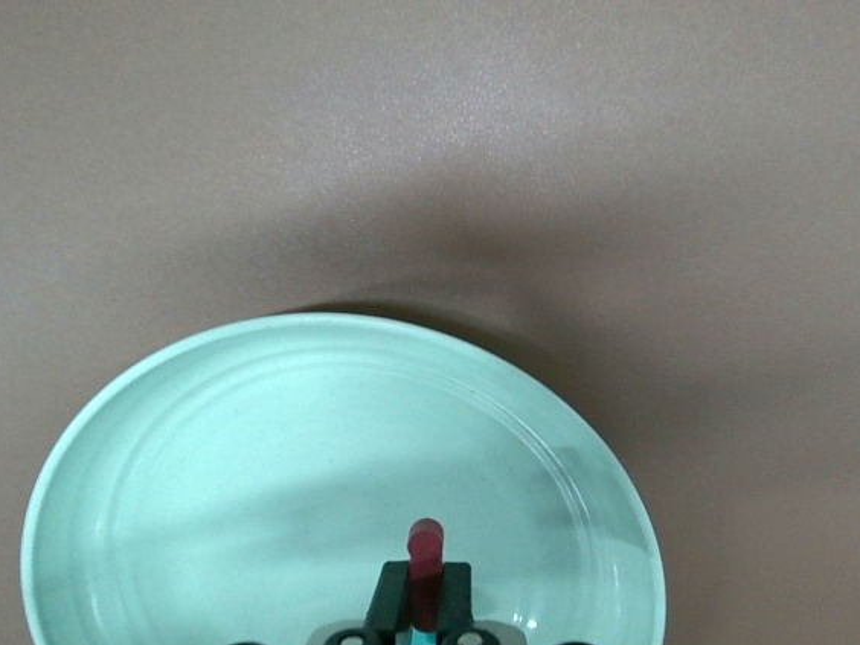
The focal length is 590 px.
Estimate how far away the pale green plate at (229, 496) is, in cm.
17.2
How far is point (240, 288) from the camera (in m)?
0.177
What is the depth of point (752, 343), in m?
0.179
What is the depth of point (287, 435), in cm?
18.4
